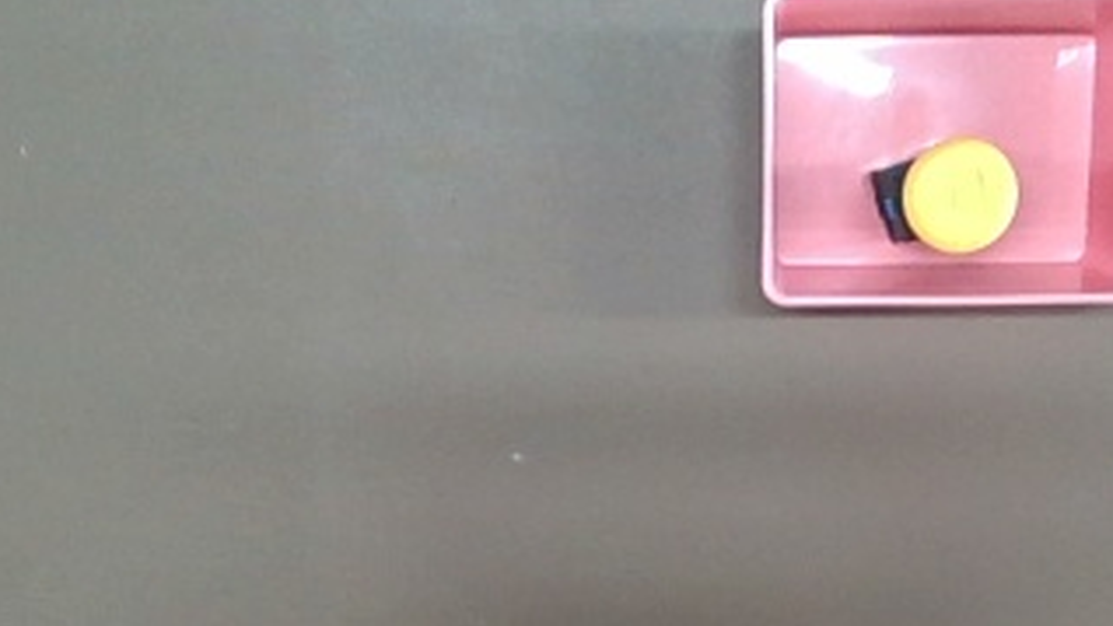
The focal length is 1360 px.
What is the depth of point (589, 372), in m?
0.557
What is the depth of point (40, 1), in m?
0.526
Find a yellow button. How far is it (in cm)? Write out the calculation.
Position in the image: (960, 187)
Edge pixels: (960, 138), (960, 253)
Span in the image = 253 - 138 = 115 px
True span: about 3.9 cm
Distance = focal length * true span / span in the image = 1360 * 3.9 / 115 = 46.1 cm
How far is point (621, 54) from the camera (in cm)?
53.1
